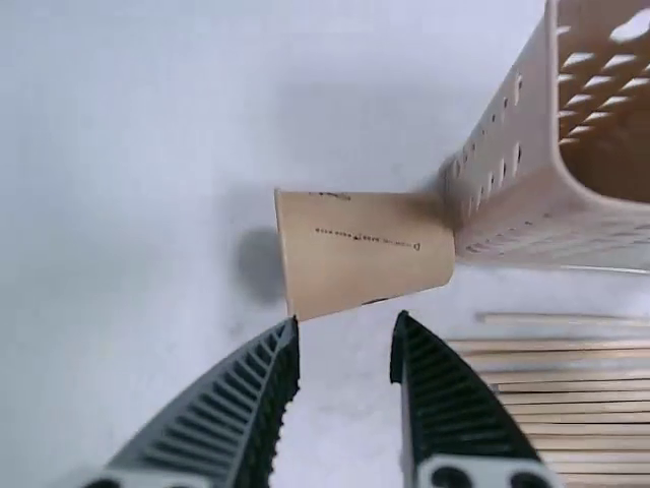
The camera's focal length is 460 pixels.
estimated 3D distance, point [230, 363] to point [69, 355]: 206 millimeters
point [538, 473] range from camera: 77 millimeters
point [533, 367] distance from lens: 261 millimeters
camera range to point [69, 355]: 273 millimeters
